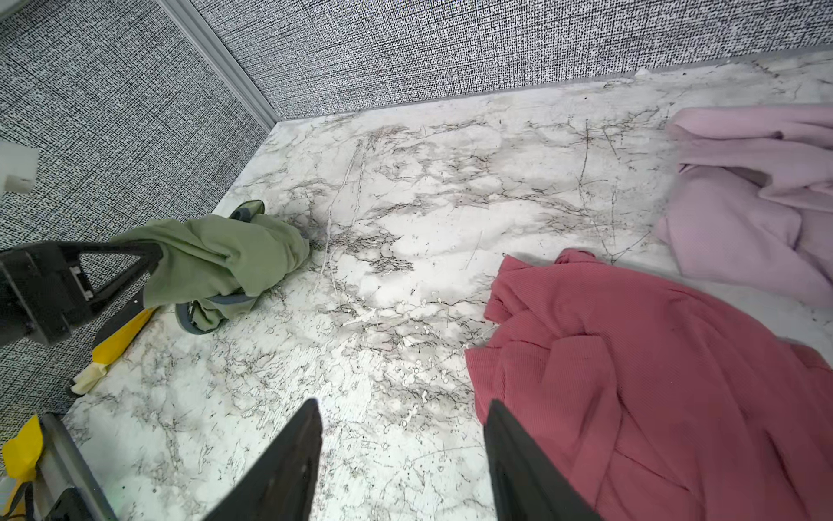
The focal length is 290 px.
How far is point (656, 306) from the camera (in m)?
0.224
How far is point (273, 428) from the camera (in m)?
0.339
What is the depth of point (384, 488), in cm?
26.6
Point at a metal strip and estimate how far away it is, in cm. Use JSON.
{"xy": [221, 60], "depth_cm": 69.0}
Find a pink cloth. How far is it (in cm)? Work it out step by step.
Position in the image: (744, 226)
Edge pixels: (744, 107), (744, 284)
Size in pixels = 284 − 107 = 177 px
True size ≈ 13.3 cm
Depth = focal length × true size / size in pixels = 290 × 13.3 / 177 = 21.8 cm
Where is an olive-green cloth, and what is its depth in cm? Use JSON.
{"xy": [224, 255], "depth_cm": 35.1}
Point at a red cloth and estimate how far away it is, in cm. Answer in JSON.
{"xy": [672, 407], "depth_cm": 18.9}
